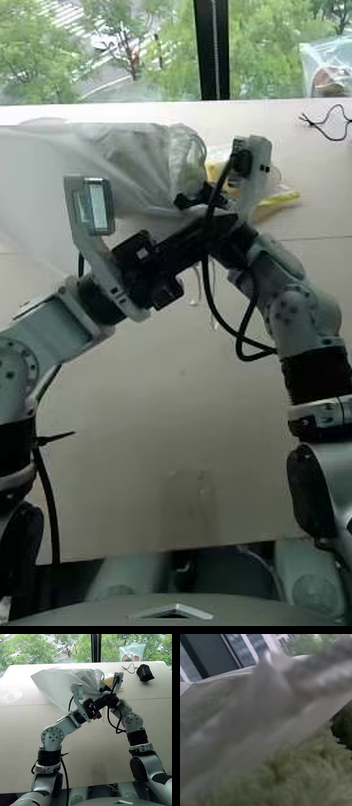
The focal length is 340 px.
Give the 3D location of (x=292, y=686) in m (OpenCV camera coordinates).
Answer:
(0.007, -0.008, 0.085)

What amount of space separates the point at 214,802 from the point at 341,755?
0.03 m

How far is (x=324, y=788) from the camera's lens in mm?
73

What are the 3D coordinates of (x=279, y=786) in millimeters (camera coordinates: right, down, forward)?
(3, 14, 73)

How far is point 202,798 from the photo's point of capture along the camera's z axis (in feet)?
0.24

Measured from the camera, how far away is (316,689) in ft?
0.28

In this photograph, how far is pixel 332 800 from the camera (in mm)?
72

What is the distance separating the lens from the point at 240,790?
7.2 centimetres

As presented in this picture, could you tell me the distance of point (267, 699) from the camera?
8.4cm

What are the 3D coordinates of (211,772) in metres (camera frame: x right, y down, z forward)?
(-0.012, 0.012, 0.077)

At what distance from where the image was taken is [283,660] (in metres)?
0.09

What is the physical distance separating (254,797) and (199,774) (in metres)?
0.01

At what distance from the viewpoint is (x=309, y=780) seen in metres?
0.07

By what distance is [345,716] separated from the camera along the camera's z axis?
4.09 inches
